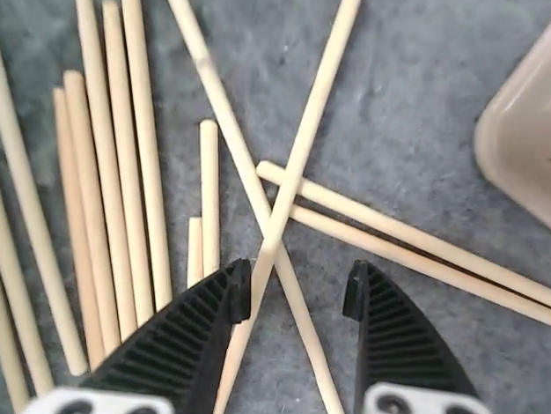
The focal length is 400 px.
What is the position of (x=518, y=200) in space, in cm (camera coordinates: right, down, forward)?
(8.3, -0.2, 13.5)

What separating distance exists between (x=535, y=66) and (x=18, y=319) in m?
0.192

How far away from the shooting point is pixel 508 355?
147mm

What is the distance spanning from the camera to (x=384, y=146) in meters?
0.135

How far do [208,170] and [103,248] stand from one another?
45mm

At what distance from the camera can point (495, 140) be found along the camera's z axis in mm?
127

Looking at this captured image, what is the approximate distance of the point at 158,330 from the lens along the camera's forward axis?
0.095 metres

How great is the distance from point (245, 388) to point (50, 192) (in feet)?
0.317

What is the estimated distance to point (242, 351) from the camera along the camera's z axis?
0.142 metres

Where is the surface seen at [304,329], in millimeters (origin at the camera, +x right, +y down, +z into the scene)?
(10, 44, 141)

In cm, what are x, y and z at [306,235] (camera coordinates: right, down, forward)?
(1.1, 1.0, 13.9)

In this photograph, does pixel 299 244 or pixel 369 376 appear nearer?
pixel 369 376

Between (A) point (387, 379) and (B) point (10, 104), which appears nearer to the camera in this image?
(A) point (387, 379)

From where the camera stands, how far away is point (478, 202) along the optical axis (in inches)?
5.44

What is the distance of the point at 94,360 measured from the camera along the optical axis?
0.141m

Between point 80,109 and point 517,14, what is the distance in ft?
0.482

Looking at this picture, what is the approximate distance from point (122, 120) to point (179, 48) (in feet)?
0.097

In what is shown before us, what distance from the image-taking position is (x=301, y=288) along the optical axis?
5.59 inches

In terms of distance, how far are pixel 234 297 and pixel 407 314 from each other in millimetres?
47

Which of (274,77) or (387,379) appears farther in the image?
(274,77)

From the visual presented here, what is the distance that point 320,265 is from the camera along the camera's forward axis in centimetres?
14.1
